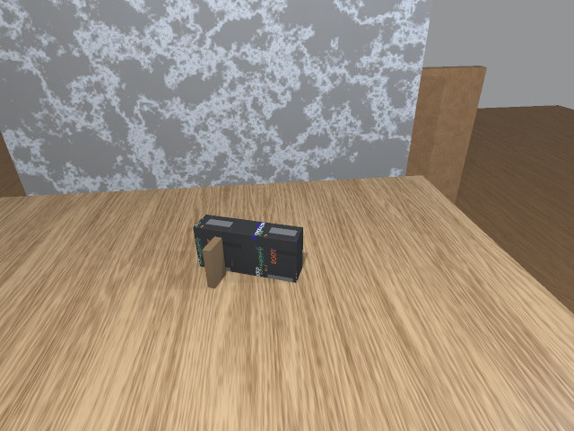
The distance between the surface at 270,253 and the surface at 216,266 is 87 mm.
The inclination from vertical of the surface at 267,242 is 1°.
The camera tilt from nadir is 61°.
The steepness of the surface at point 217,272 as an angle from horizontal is 89°.
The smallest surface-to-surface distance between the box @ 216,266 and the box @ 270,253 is 8 mm.
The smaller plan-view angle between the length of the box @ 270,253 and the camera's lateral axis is 16°.
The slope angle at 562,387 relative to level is 0°.
